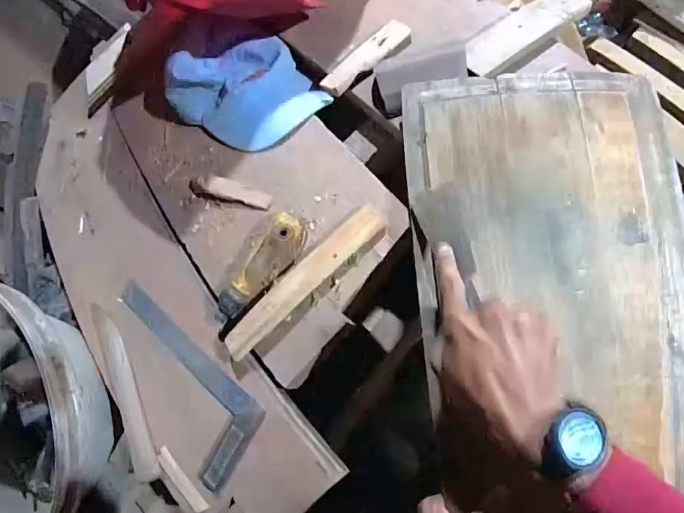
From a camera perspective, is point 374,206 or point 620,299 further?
point 374,206

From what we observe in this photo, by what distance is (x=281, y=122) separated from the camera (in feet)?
1.735

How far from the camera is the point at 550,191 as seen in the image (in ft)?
1.300

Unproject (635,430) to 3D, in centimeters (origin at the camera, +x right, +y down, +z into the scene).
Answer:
(26.9, 16.2, 34.3)

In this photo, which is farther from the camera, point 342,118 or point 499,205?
point 342,118

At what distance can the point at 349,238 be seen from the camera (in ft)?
1.452

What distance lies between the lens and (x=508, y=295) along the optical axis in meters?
0.395

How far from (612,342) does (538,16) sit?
38.8 centimetres

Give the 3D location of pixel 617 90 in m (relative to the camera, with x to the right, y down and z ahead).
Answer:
(0.268, -0.184, 0.393)

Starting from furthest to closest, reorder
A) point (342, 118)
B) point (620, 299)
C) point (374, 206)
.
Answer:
point (342, 118), point (374, 206), point (620, 299)

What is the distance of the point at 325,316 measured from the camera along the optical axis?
1.478ft

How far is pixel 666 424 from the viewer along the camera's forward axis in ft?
1.107

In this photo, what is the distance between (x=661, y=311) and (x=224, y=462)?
0.472 metres

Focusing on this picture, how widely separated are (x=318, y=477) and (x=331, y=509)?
63.1 cm

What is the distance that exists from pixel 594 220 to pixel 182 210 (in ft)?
1.518

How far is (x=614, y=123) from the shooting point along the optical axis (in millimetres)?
388

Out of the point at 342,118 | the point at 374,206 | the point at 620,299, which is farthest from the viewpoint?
the point at 342,118

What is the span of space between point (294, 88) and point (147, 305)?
0.310m

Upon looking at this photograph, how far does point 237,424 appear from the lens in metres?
0.450

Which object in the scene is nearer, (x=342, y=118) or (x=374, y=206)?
(x=374, y=206)

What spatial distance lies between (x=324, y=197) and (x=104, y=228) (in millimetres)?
339

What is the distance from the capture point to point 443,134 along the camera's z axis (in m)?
0.431

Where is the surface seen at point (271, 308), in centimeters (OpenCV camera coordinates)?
(-7.0, 4.9, 44.7)
